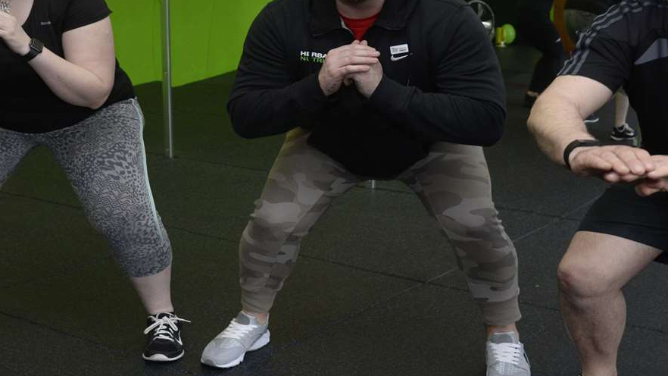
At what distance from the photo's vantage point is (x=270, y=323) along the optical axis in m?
3.18

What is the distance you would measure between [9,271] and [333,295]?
120cm

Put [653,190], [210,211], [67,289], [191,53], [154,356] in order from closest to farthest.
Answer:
1. [653,190]
2. [154,356]
3. [67,289]
4. [210,211]
5. [191,53]

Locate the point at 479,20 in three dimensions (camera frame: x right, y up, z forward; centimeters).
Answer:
(37, 42, 258)

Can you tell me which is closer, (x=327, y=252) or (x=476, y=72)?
(x=476, y=72)

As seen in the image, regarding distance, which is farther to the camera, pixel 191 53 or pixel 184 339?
pixel 191 53

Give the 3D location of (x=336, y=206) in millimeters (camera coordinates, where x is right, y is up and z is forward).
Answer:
(10, -81, 4541)

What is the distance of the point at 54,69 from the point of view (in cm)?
249

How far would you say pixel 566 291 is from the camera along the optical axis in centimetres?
237

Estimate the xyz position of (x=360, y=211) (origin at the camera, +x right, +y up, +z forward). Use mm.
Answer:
(115, -102, 4453)

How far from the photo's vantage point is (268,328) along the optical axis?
3.11 m

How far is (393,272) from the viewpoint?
3654 mm

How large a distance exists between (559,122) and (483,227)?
0.49 m

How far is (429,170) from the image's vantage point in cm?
266

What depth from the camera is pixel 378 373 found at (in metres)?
2.83

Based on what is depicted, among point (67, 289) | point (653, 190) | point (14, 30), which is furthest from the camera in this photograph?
point (67, 289)

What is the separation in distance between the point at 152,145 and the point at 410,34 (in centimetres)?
349

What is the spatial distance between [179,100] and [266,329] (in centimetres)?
342

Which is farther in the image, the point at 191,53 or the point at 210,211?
the point at 191,53

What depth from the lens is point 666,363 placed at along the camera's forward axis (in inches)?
114

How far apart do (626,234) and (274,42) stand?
3.21 ft

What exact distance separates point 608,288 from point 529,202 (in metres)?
2.29

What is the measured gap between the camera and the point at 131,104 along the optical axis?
113 inches
